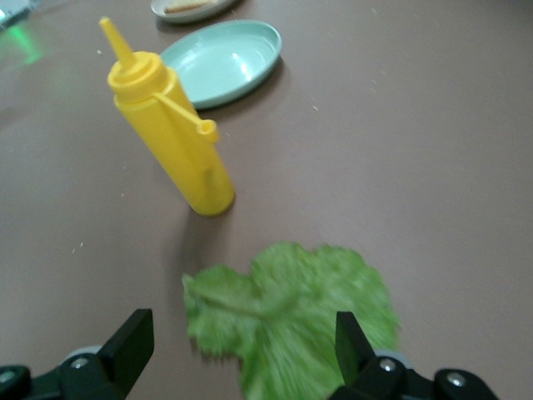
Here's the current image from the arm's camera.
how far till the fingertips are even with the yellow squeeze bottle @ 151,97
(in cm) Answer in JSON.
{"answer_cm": 6.0}
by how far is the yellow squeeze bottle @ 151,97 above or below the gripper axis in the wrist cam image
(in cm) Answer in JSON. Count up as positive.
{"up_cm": 12.1}
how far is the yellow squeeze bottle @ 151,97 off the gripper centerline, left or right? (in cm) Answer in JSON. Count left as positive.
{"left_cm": 6.5}
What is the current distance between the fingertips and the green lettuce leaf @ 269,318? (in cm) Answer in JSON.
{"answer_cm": 7.0}
